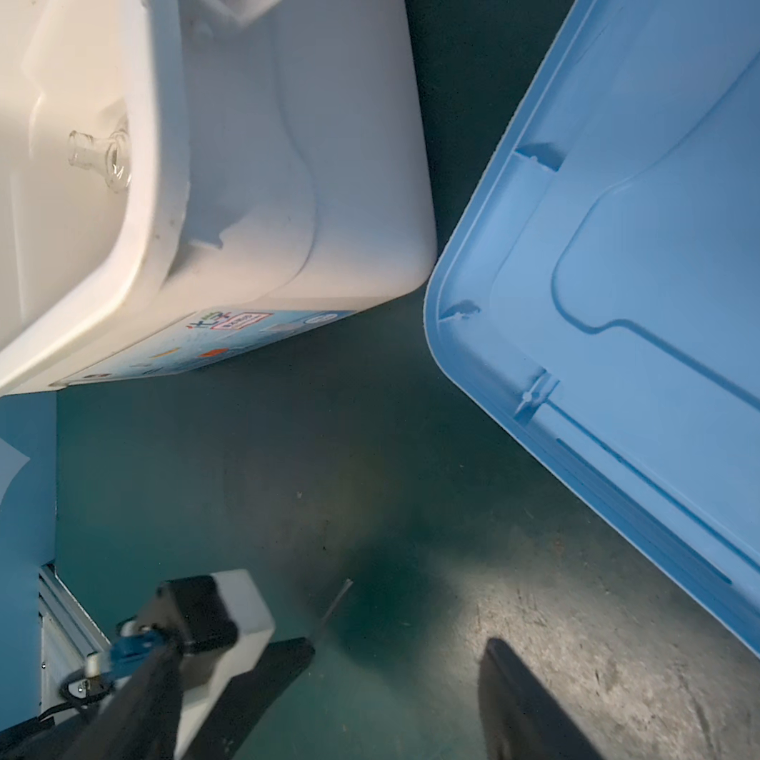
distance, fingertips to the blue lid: 0.18 m.
